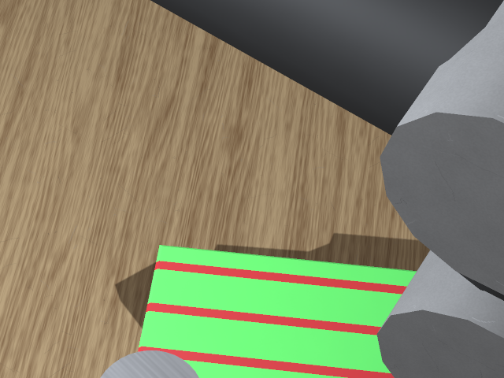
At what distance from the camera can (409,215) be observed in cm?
41.9

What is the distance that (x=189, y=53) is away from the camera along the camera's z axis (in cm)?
171.7

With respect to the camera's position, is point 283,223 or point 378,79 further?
point 283,223

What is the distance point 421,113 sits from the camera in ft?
1.25

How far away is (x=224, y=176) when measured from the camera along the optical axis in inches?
62.74

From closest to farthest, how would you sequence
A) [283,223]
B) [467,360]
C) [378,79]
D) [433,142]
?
[433,142], [378,79], [467,360], [283,223]

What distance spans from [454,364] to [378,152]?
114.9cm

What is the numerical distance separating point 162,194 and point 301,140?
19.5 centimetres

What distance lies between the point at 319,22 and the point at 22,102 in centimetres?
128.4

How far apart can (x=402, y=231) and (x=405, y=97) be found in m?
1.14

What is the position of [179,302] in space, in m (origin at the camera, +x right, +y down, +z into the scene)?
(-0.040, 0.064, 0.706)

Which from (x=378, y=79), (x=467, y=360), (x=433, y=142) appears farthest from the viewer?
(x=467, y=360)

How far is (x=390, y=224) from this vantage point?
5.078 feet

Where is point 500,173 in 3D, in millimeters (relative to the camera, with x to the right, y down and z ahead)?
(74, -5, 377)

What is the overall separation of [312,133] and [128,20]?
1.053 ft

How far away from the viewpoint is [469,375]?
18.62 inches

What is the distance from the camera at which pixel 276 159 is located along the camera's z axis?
1.61 m

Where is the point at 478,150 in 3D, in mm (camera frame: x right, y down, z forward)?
(67, -12, 375)

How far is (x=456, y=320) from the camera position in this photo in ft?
1.48

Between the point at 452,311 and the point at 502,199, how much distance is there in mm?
78

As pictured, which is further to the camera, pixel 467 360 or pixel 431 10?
pixel 467 360

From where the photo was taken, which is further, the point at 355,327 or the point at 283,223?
the point at 283,223

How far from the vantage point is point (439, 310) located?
454mm
